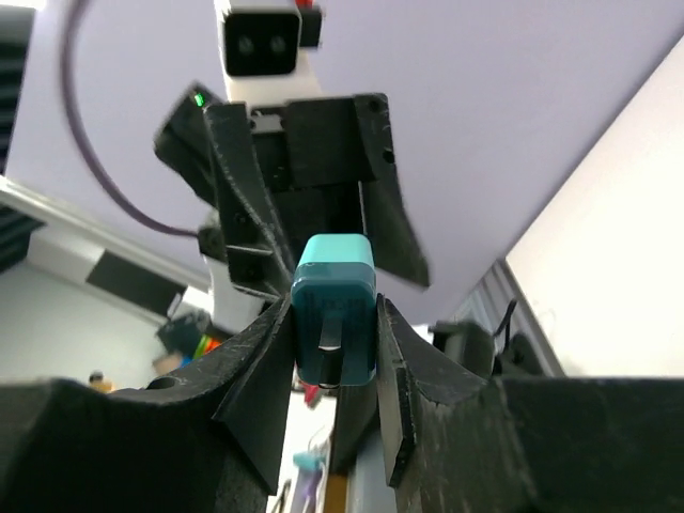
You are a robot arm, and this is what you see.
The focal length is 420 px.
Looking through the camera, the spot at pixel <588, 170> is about 647 mm away.
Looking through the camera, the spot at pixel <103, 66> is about 645 mm away.
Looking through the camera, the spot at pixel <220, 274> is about 448 mm away.
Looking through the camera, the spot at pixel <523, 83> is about 634 mm away.
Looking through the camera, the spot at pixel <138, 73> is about 646 mm away.
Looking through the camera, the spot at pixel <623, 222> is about 527 mm away.
